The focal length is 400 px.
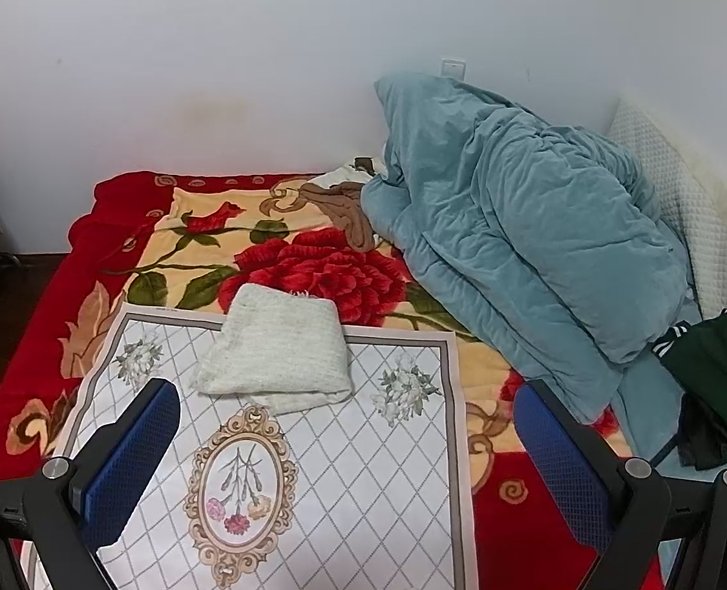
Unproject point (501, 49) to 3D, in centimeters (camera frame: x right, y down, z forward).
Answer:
(43.0, -73.6, 97.6)

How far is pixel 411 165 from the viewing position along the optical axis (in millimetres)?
935

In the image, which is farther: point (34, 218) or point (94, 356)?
point (34, 218)

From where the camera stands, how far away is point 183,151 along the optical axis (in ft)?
3.820

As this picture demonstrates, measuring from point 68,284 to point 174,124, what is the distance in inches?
24.13

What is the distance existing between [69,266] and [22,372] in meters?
0.363

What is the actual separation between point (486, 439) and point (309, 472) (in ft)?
1.100

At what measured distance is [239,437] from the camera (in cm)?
66.7

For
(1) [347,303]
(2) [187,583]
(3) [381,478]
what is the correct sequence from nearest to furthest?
(2) [187,583] < (3) [381,478] < (1) [347,303]

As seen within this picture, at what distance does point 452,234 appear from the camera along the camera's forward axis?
34.93 inches

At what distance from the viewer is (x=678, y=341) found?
687 mm

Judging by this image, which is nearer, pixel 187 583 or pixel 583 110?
pixel 187 583

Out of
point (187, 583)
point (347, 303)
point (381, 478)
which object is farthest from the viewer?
point (347, 303)

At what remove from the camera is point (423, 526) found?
0.575 metres

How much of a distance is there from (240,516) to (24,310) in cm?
141.1

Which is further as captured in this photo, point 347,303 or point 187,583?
point 347,303

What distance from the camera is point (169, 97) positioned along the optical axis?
101.9 centimetres

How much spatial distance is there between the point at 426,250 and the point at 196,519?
75.8 centimetres

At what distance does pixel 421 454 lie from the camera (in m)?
0.675

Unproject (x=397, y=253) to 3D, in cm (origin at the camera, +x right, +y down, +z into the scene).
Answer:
(9.0, -11.1, 105.2)

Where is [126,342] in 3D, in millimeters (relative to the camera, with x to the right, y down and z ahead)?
(-539, 118, 784)

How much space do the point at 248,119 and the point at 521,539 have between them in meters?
1.296

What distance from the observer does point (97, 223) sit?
3.329ft
